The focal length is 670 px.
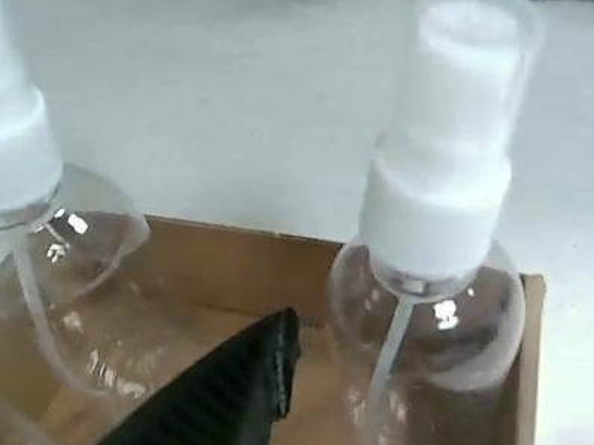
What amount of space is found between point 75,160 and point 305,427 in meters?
0.155

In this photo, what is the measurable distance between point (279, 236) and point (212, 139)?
9.8cm

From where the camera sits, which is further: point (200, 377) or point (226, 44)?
point (226, 44)

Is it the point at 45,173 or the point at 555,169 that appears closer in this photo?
the point at 45,173

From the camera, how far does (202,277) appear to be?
23.3cm

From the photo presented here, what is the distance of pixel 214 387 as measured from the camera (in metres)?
0.111

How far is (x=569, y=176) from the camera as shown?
0.857ft

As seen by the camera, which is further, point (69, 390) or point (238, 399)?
point (69, 390)

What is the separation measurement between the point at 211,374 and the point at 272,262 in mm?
107

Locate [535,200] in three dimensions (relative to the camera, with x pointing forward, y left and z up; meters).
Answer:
(0.257, -0.093, 0.009)

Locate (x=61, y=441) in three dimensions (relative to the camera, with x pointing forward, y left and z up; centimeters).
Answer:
(22.0, 7.5, -7.0)

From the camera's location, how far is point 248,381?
0.113m

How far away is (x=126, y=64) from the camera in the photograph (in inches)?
12.91

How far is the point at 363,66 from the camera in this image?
31.5cm

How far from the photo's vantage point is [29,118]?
0.463 ft

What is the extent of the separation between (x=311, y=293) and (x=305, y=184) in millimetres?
62

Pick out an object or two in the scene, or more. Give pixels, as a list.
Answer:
- standing bottle [430,335]

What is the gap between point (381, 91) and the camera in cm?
30.5
